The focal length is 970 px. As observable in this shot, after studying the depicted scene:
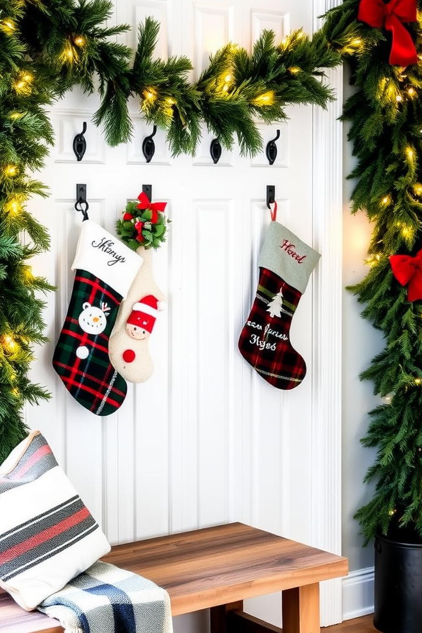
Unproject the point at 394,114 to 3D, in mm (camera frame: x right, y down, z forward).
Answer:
(609, -670, 3256)

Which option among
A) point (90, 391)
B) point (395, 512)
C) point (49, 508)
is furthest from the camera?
point (395, 512)

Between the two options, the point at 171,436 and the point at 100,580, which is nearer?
the point at 100,580

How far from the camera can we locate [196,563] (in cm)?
269

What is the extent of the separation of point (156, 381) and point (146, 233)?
1.53 ft

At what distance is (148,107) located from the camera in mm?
2803

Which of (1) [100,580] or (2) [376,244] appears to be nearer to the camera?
(1) [100,580]

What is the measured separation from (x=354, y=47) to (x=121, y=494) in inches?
63.8

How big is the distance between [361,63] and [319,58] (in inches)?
10.2

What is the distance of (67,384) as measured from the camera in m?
2.75

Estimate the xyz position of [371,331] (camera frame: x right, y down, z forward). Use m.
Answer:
(0.58, 0.05, 3.49)

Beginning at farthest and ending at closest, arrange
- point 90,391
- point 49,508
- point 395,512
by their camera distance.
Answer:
1. point 395,512
2. point 90,391
3. point 49,508

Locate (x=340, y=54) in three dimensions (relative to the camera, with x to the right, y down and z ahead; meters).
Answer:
(0.42, -0.84, 3.16)

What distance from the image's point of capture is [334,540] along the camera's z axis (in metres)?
3.38

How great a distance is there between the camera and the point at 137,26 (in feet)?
9.52

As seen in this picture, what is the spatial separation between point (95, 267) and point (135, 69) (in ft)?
1.87

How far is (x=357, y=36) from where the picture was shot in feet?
10.5

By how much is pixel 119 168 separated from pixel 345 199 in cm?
88

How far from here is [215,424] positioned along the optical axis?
10.3ft

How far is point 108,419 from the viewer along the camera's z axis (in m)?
2.90

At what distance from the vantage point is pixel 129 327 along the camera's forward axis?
287 centimetres

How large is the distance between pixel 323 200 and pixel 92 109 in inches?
34.9
